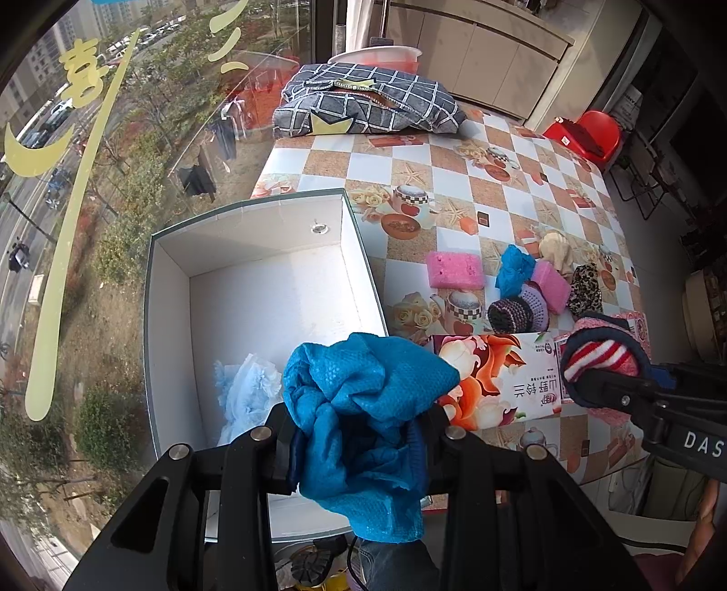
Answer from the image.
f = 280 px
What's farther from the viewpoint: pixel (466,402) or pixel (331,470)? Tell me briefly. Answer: Pixel (466,402), it's more distant.
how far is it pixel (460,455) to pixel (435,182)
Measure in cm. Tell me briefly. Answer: Roughly 40.9 cm.
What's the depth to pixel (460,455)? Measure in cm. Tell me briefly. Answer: The depth is 6.9 cm.
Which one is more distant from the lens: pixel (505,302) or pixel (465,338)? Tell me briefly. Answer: That's pixel (505,302).
